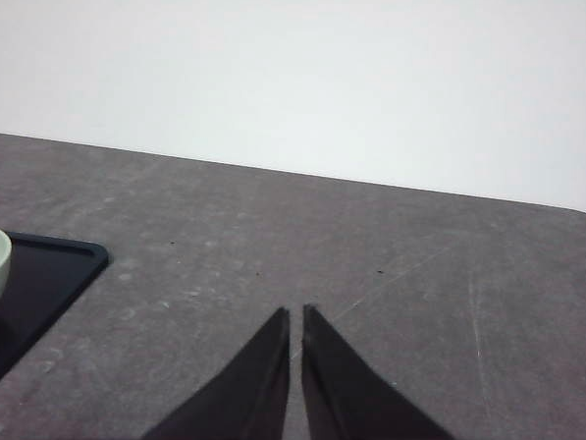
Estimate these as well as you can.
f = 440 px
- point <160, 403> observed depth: 290 millimetres
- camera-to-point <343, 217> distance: 594 millimetres
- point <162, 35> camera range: 677 millimetres
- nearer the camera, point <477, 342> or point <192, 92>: Point <477, 342>
